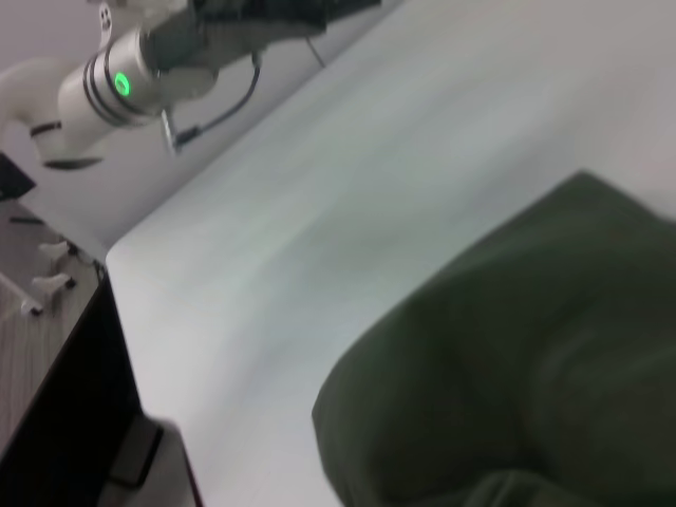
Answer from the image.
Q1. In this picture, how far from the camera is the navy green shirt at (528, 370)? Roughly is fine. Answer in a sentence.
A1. Relative to the camera, the navy green shirt at (528, 370) sits at a depth of 31 cm.

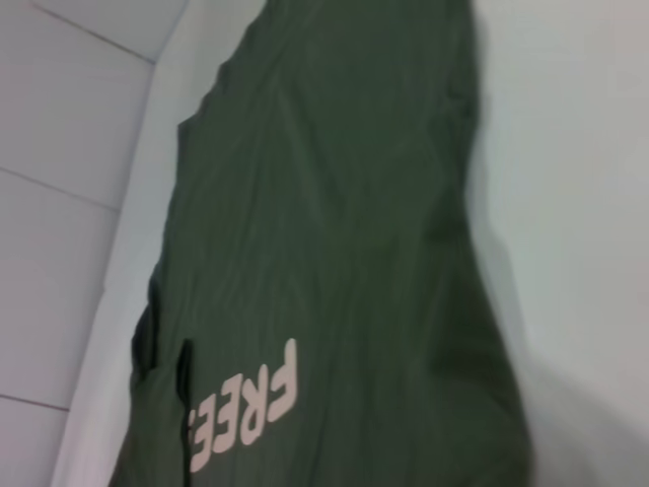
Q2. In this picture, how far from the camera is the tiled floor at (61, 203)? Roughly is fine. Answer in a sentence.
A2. Relative to the camera, the tiled floor at (61, 203) sits at a depth of 113 cm.

